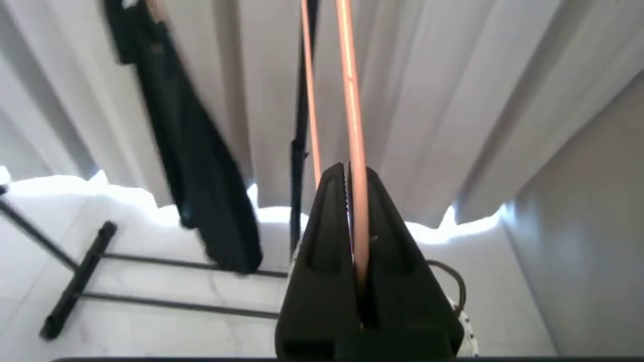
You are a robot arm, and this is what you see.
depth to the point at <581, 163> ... 1085 mm
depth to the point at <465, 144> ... 1031 mm
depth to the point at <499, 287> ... 1270 mm
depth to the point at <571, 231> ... 1114 mm
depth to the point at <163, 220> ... 1230 mm
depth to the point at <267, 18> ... 730 mm
